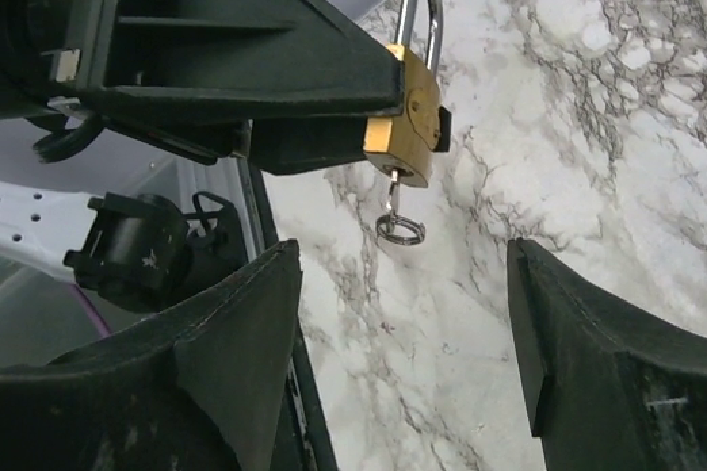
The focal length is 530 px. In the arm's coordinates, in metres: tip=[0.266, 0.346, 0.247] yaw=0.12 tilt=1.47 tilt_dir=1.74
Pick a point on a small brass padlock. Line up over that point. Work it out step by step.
Small brass padlock: at (400, 144)
Going straight down, the gripper lands at: (596, 401)
Error right in the image ≈ 0.010 m (as if seen from straight overhead; perspective puts the point's pixel left of the landing spot)
Error up in the image ≈ 0.020 m
Image right, in the arm's axes = (cos(yaw), sin(yaw)) = (cos(0.12), sin(0.12)) = (0.993, 0.120)
Image up, in the arm's axes = (-sin(yaw), cos(yaw)) = (-0.120, 0.993)
Move = error right × image right + error up × image up = 0.010 × (0.993, 0.120) + 0.020 × (-0.120, 0.993) = (0.008, 0.021) m
New position = tip + move = (0.266, 0.346) + (0.008, 0.021) = (0.274, 0.367) m
Length of the move = √(0.008² + 0.021²) = 0.022 m
Already lined up (within 0.02 m)? 0.022 ≥ 0.02, so no
